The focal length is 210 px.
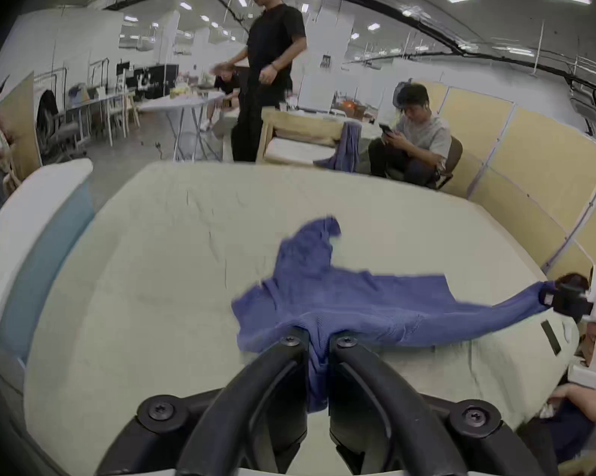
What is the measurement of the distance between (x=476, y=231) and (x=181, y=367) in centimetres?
120.8

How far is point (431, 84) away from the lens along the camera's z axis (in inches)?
74.99

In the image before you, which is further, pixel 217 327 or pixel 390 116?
pixel 390 116

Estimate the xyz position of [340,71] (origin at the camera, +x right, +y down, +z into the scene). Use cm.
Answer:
(106.3, -474.5, 479.5)

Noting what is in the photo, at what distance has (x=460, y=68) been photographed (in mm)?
4427

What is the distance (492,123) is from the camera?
3.814ft

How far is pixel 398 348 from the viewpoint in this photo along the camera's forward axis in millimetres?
363

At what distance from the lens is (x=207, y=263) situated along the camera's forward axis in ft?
1.53

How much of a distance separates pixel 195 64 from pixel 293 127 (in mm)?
6882

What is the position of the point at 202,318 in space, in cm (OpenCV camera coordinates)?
(-18.4, 15.2, 36.6)

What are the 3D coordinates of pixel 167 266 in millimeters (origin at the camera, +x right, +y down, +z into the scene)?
(-300, 65, 436)

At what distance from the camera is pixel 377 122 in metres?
3.29

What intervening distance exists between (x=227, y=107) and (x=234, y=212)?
9.466 ft

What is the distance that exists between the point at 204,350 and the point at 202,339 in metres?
0.02

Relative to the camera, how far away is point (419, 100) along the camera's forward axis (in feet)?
3.40

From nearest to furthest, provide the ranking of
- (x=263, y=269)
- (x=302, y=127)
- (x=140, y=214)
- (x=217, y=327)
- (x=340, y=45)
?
(x=217, y=327) < (x=263, y=269) < (x=140, y=214) < (x=302, y=127) < (x=340, y=45)

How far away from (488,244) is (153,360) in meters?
1.23

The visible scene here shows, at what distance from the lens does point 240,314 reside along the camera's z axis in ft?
1.25

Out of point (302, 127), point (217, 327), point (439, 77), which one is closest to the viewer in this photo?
point (217, 327)

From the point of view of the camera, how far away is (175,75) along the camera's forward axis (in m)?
4.34

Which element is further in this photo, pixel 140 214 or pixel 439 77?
pixel 439 77

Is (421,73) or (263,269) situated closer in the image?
(263,269)

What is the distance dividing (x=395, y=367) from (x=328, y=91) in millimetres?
6636
